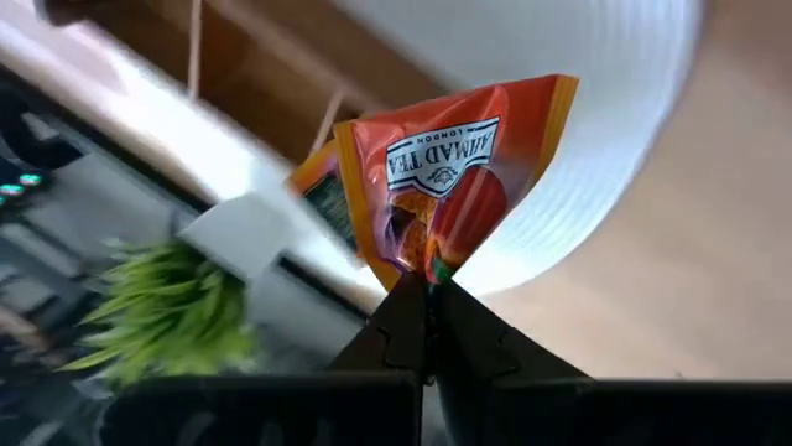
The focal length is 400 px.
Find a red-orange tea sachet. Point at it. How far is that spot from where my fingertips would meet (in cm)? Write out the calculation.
Where the fingertips would meet: pixel (435, 296), depth ≈ 11.0 cm
Red-orange tea sachet: pixel (448, 174), depth ≈ 9.4 cm
Forward = object depth - fingertip depth = 9.4 - 11.0 = -1.6 cm
Right of the fingertips ≈ 0.1 cm
Down from the fingertips ≈ -3.1 cm
Distance = sqrt(forward^2 + right^2 + down^2) = sqrt((-1.6)^2 + 0.1^2 + (-3.1)^2) = 3.5 cm
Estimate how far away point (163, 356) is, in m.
0.27
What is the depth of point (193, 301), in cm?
28.1
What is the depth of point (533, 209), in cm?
23.4
